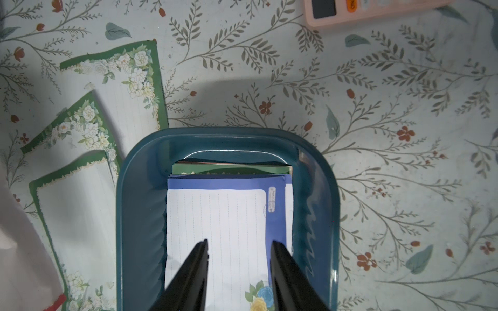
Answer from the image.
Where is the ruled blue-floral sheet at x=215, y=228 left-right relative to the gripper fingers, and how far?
left: 1.1 inches
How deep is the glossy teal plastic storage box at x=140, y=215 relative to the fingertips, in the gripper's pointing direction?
1.9 inches
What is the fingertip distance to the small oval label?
3.3 inches
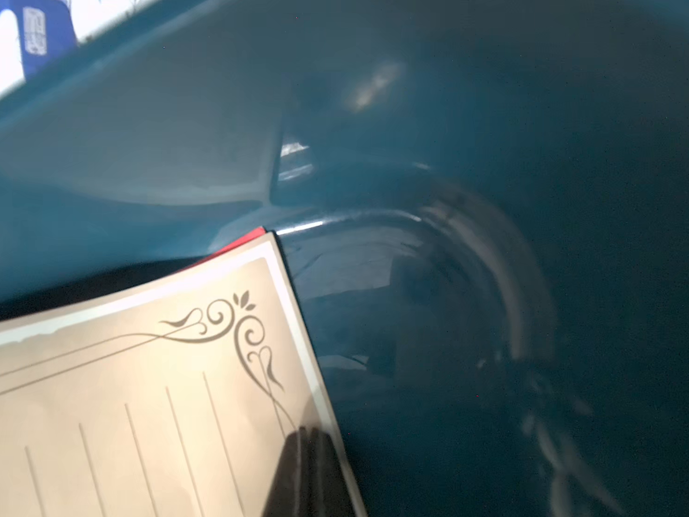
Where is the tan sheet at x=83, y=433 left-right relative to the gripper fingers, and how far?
left: 2.5 inches
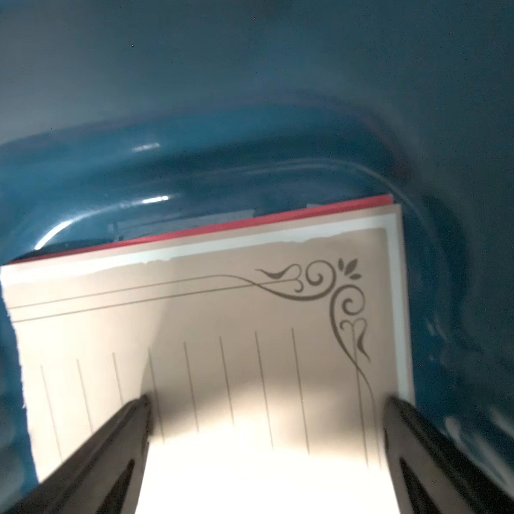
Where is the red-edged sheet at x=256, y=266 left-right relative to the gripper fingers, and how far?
left: 0.2 inches
